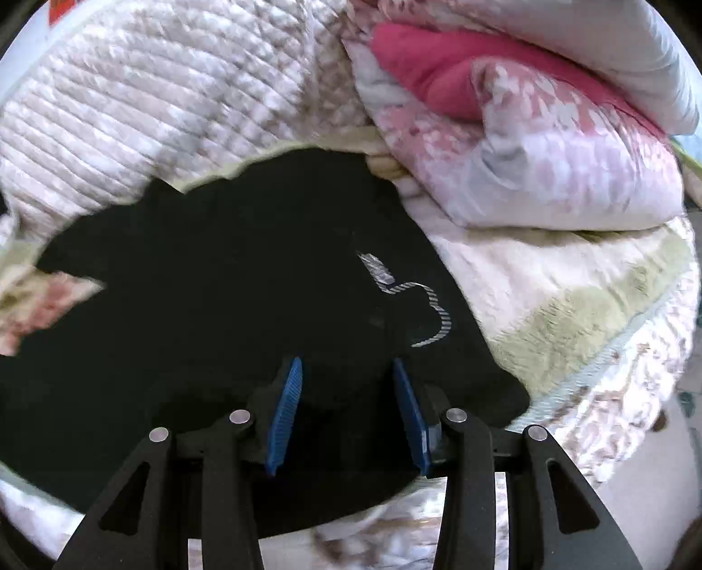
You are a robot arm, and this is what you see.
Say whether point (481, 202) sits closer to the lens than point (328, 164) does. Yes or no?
Yes

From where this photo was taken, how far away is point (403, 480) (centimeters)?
Roughly 9.9 cm

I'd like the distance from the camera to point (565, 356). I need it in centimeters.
Roughly 12.5 cm

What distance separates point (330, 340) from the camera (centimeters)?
Roughly 14.5 cm

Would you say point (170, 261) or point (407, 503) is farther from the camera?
Point (170, 261)

